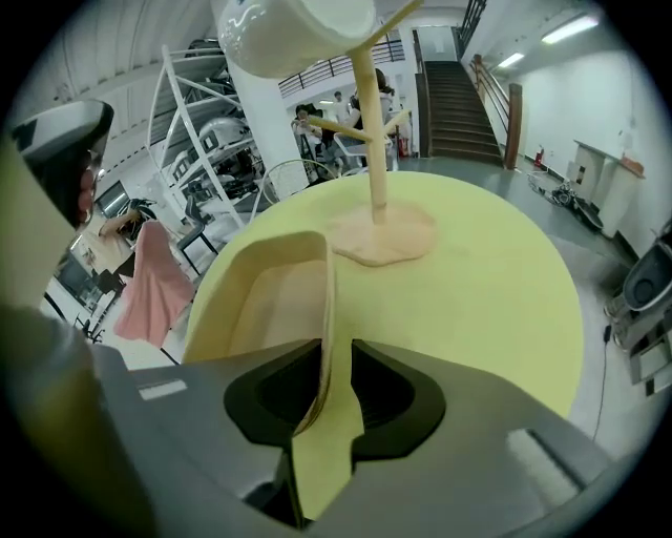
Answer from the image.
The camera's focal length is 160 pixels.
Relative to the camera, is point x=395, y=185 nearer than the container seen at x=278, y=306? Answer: no
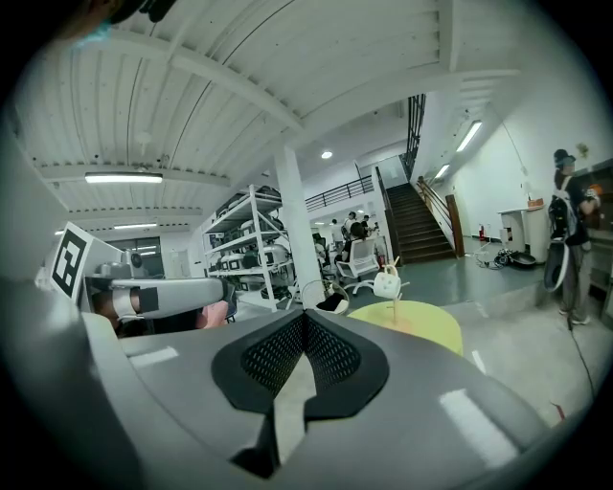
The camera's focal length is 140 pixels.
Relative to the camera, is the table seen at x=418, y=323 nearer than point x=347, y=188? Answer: yes
